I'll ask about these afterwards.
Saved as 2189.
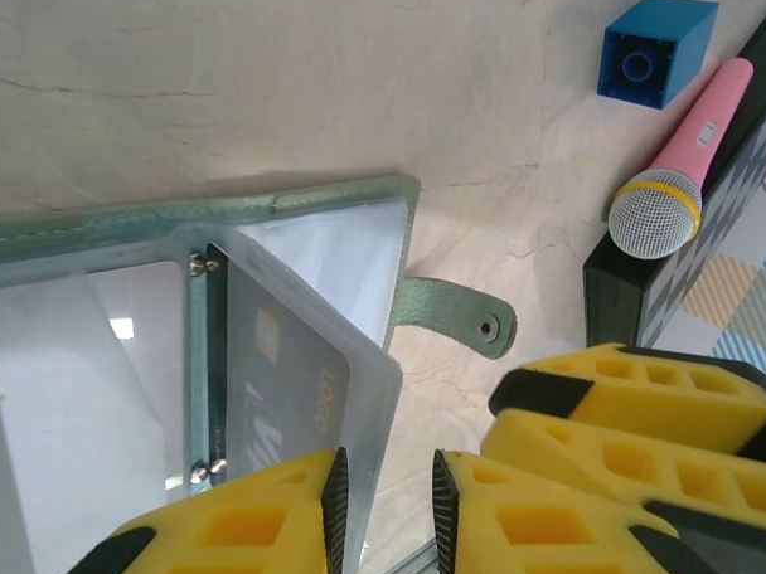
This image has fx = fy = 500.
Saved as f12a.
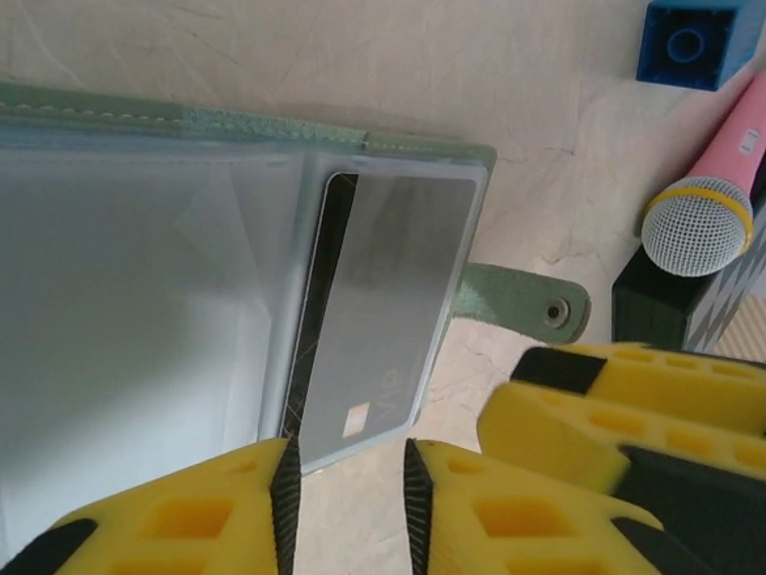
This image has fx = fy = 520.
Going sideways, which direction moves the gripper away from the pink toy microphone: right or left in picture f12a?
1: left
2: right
1: left
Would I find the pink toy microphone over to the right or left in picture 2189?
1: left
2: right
2: right
